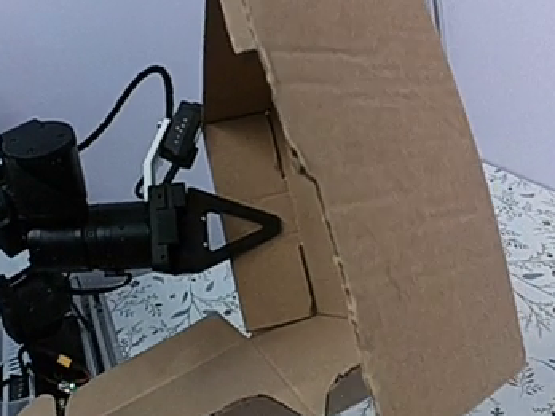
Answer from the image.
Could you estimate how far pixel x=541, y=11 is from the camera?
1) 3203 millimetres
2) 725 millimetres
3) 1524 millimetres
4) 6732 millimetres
2) 725 millimetres
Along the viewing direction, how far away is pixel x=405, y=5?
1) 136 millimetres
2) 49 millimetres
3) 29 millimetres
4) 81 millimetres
1) 136 millimetres
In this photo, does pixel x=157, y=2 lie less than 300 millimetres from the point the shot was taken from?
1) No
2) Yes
1) No
